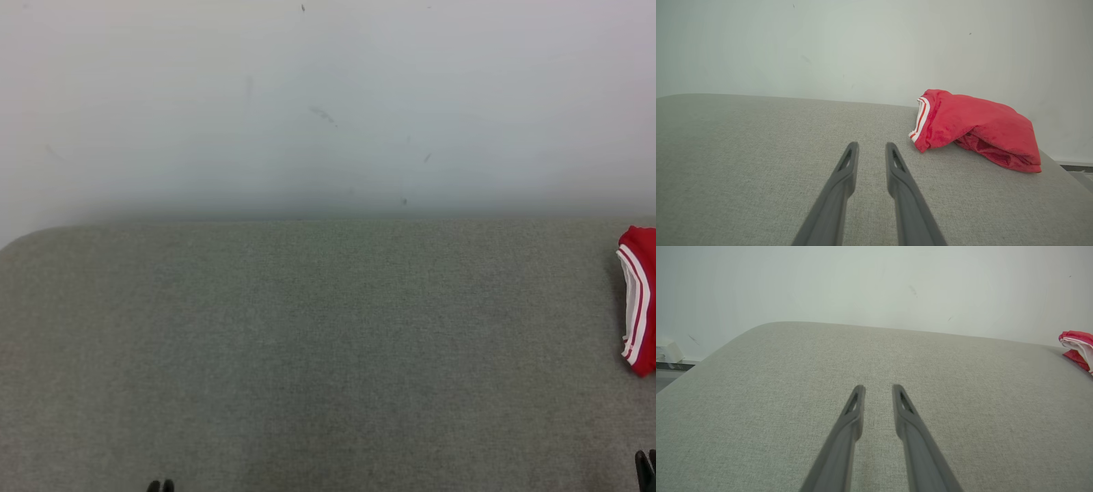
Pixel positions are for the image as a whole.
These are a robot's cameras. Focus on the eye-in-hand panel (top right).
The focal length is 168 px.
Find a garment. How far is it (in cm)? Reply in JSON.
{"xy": [980, 129], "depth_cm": 24.3}
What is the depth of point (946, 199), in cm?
20.7
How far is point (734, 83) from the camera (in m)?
0.662
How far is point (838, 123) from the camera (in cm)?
34.4
